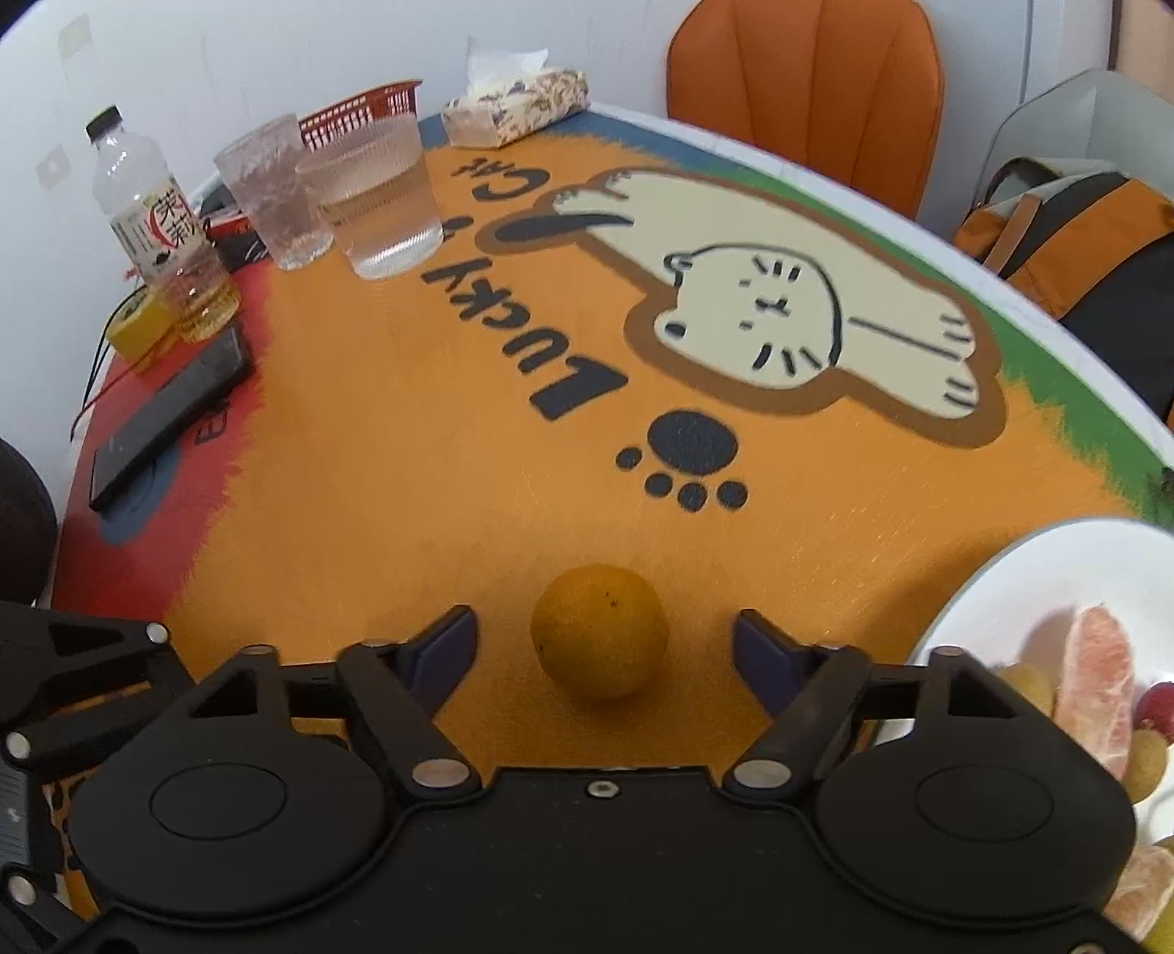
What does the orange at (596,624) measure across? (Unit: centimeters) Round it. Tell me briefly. Approximately 4 centimeters.
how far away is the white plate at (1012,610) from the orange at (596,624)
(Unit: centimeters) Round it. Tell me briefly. The distance is about 12 centimeters.
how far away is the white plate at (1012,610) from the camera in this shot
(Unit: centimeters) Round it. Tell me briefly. Estimated at 13 centimeters.
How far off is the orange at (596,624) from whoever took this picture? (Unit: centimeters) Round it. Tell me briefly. 14 centimeters.
